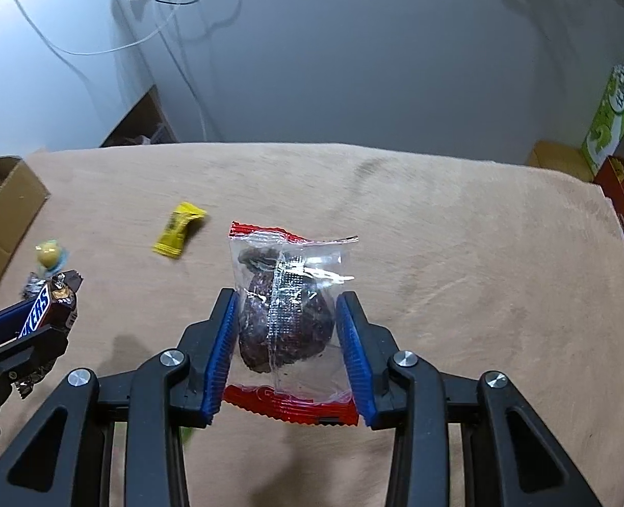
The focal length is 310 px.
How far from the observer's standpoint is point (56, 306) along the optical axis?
4.72 inches

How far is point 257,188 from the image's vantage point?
238 millimetres

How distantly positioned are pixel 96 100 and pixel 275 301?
0.685m

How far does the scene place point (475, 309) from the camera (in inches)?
6.72

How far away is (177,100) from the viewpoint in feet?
2.279

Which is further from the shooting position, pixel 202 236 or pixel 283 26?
pixel 283 26

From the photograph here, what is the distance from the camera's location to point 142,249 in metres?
0.222

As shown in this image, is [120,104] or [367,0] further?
[120,104]

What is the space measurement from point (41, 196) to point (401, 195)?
15.47 inches

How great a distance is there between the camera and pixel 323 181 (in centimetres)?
23.4

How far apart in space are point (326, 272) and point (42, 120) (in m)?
0.622

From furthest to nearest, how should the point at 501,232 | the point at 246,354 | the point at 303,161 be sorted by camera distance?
the point at 303,161 → the point at 501,232 → the point at 246,354

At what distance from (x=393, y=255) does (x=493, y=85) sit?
21.06 inches

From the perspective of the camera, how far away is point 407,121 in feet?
2.021

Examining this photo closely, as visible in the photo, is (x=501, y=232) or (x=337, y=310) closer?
(x=337, y=310)

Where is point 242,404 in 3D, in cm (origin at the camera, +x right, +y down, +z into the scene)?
(-2.4, 5.5, 10.3)

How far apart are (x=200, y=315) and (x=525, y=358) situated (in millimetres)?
205

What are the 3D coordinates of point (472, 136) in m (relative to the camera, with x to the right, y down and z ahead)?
(0.363, -0.247, 0.599)

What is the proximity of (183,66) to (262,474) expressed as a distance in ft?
2.542

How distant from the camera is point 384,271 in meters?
0.192

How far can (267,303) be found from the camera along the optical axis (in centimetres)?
10.4

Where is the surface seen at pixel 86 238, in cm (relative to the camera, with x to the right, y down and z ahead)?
(-20.6, -0.8, 23.6)

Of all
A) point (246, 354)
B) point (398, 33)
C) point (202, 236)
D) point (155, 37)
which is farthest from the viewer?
point (155, 37)
